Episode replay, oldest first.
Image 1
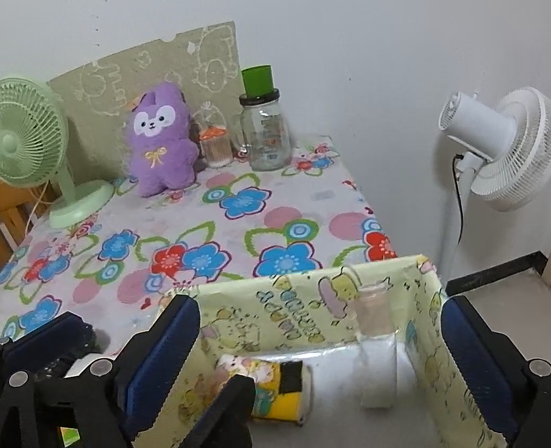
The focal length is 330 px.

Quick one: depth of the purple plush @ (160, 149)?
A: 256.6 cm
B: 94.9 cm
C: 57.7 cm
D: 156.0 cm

C

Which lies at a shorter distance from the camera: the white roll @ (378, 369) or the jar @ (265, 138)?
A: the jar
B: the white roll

B

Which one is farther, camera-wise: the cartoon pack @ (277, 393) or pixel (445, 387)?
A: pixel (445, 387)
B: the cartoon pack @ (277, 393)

B

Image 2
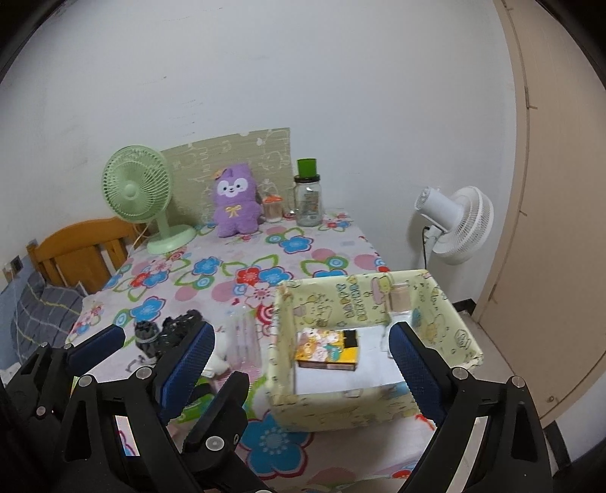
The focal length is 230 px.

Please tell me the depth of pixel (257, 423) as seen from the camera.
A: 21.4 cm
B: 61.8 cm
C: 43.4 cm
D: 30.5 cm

A

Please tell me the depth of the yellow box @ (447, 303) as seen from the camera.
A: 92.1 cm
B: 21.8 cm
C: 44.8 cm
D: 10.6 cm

B

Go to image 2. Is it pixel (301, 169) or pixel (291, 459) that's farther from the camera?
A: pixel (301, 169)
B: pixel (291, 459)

A

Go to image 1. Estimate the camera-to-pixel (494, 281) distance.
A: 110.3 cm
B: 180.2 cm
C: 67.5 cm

A

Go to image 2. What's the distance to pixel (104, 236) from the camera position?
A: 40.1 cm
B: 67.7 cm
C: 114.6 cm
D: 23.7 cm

B

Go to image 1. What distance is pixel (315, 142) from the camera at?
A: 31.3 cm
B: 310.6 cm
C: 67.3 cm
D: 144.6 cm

C

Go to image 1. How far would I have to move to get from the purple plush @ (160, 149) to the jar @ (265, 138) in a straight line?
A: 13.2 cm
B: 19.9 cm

B

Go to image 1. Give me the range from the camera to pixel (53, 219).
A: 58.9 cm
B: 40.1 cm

A

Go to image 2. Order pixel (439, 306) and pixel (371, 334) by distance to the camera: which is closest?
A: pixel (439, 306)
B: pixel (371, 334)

A

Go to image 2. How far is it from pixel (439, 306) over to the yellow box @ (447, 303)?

1.3 cm

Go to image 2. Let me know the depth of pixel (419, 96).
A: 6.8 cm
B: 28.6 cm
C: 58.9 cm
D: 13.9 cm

C

